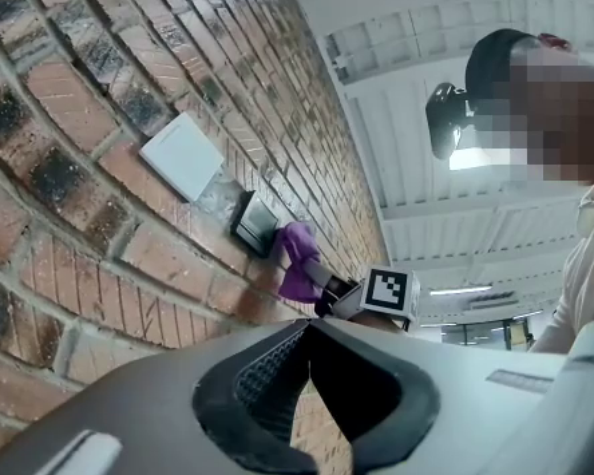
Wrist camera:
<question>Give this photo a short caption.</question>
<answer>Wiping a brick wall with grippers</answer>
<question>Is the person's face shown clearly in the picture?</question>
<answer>No, the face is hidden by blocky pixelation.</answer>
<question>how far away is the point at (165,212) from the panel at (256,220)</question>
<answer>15.1 centimetres.</answer>
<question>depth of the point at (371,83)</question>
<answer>101.2 centimetres.</answer>
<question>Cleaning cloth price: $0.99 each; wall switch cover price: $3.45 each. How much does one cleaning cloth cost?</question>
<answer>One cleaning cloth costs $0.99.</answer>
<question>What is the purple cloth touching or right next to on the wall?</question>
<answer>A dark, box-like fixture</answer>
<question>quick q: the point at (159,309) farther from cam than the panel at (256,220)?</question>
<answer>Nope.</answer>
